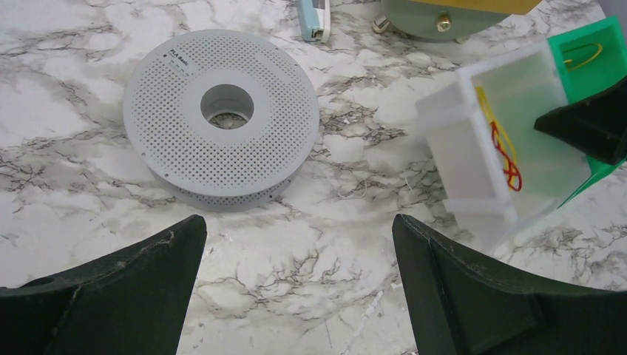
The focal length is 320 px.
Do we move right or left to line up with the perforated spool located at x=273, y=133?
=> Confirmed: left.
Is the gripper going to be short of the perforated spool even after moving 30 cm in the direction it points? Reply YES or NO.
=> NO
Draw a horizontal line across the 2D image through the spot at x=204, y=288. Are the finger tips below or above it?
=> In the 2D image, the finger tips are above the spot at x=204, y=288.
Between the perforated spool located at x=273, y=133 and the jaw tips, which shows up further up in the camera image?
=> In the camera image, the perforated spool located at x=273, y=133 appears further up.
